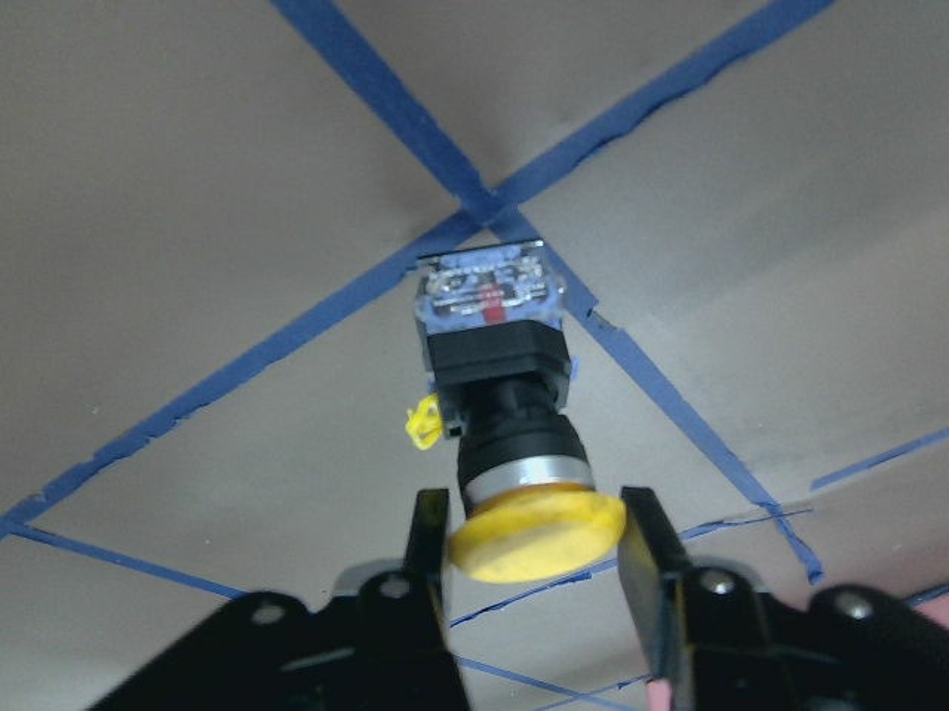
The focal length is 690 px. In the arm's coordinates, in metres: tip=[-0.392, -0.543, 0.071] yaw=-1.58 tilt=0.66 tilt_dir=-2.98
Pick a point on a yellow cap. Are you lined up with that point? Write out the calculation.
Yellow cap: pixel (549, 529)
Spot straight below the gripper: (536, 522)
Gap right in the image ≈ 0.001 m
Gap up in the image ≈ 0.018 m
Image right, in the arm's axes = (cos(yaw), sin(yaw)) = (cos(-1.58), sin(-1.58)) = (-0.009, -1.000)
Image up, in the arm's axes = (-sin(yaw), cos(yaw)) = (1.000, -0.009)
Move = gap right * image right + gap up * image up = 0.001 * (-0.009, -1.000) + 0.018 * (1.000, -0.009) = (0.018, -0.001) m
New position = tip + move = (-0.392, -0.543) + (0.018, -0.001) = (-0.374, -0.544) m
Distance to move = sqrt(0.018^2 + (-0.001)^2) = 0.018 m
Lined up (within 0.02 m)? 0.018 < 0.02, so yes
